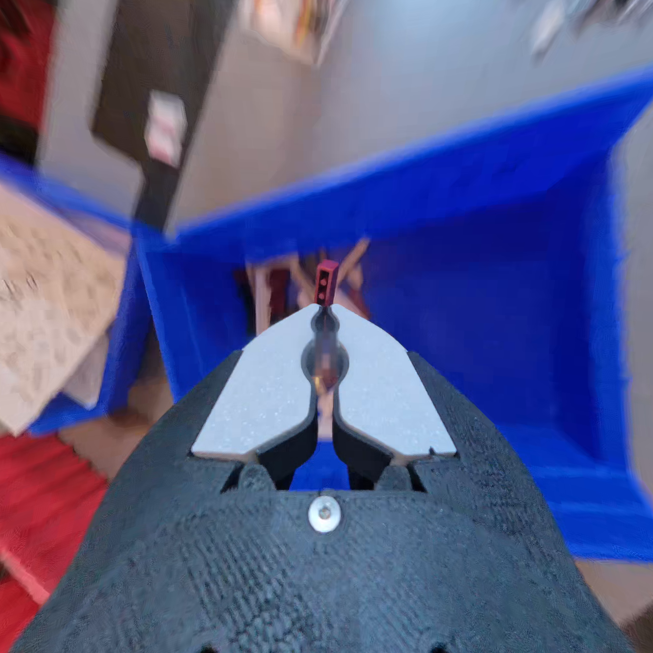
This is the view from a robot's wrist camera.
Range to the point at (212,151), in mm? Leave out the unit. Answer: 271
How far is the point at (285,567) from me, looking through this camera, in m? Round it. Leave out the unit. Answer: 0.04
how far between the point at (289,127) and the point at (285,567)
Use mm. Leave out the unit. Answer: 299
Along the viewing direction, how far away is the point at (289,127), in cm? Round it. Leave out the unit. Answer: 25
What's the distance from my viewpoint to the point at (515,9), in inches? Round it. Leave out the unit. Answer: 7
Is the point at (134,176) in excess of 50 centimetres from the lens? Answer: No
